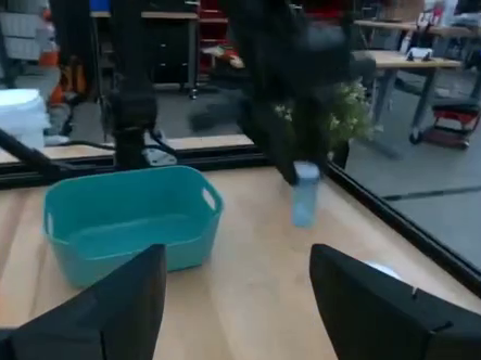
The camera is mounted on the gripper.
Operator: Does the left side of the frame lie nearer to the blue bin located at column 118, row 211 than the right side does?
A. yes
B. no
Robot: A. yes
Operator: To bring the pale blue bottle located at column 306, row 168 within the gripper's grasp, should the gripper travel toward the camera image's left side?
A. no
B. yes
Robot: A. no
